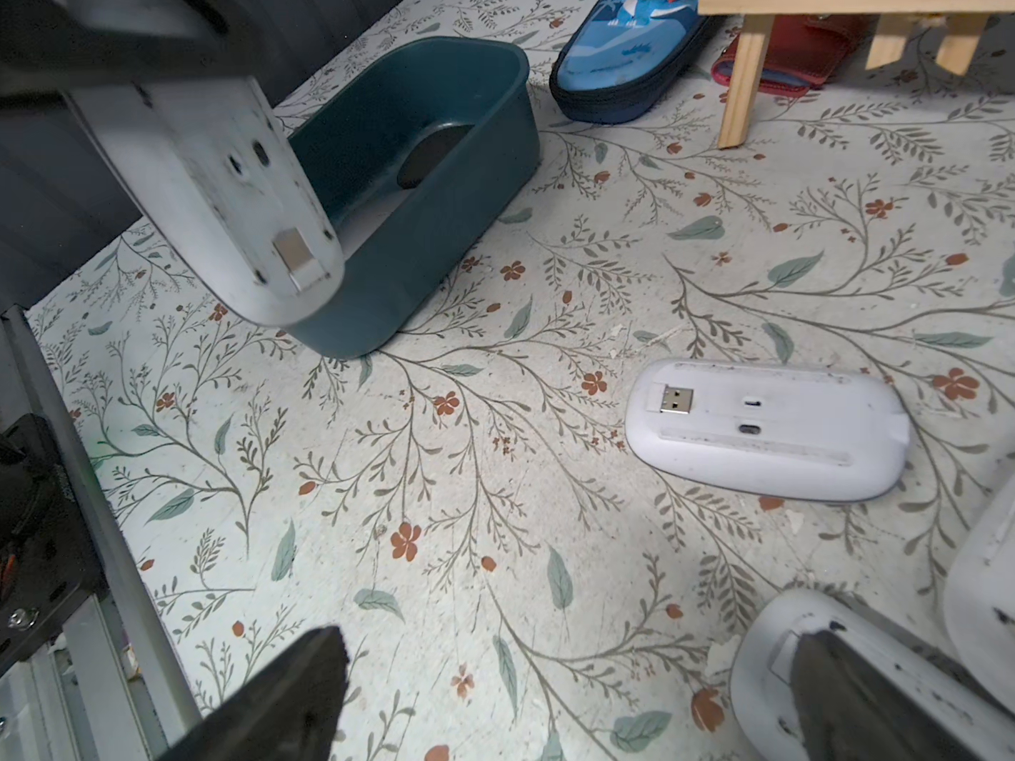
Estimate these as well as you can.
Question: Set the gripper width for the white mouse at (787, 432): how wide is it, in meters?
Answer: 0.052

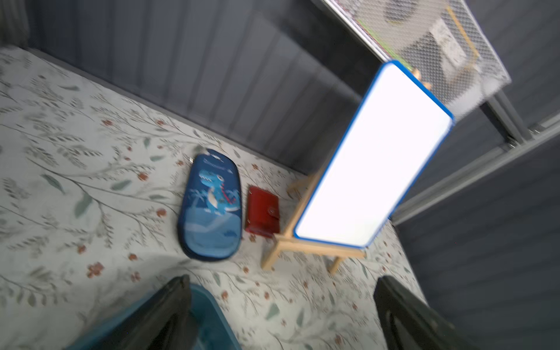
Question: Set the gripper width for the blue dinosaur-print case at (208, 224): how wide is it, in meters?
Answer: 0.104

